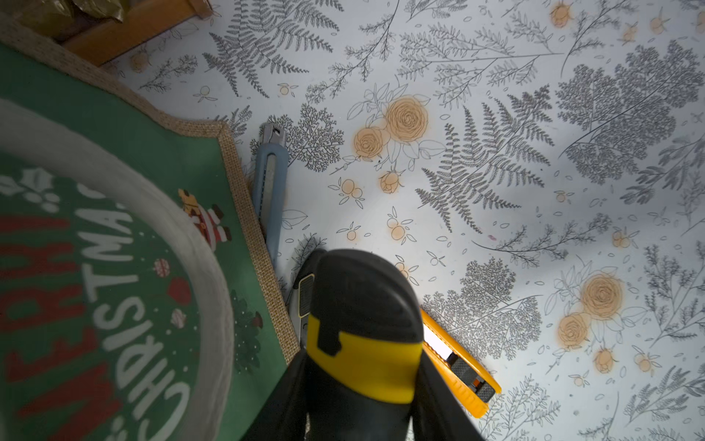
Looking at this photo, what's the depth of the surface at (329,209) in centimetres? Use a full sentence.
The surface at (329,209) lies at roughly 23 cm from the camera.
The surface at (443,367) and the surface at (597,395): distance in centimetres? Use a full sentence.
The vector from the surface at (443,367) to the surface at (597,395) has a length of 15 cm.
What depth does the camera see the surface at (597,395) at in centimetres? Use a full sentence.
The camera depth at the surface at (597,395) is 23 cm.
Report the depth value at the surface at (644,279). I need it in centimetres. Use a full sentence.
The camera depth at the surface at (644,279) is 23 cm.
How far away from the viewer does the surface at (443,367) sit in centimetres? Use a full sentence.
The surface at (443,367) lies at roughly 22 cm from the camera.
From this vantage point, how far off is the surface at (585,303) in centimetres? Use a full sentence.
The z-distance from the camera to the surface at (585,303) is 23 cm.
please estimate depth for the surface at (235,89)
I need it in centimetres. Use a full sentence.
In camera coordinates, the surface at (235,89) has a depth of 23 cm.
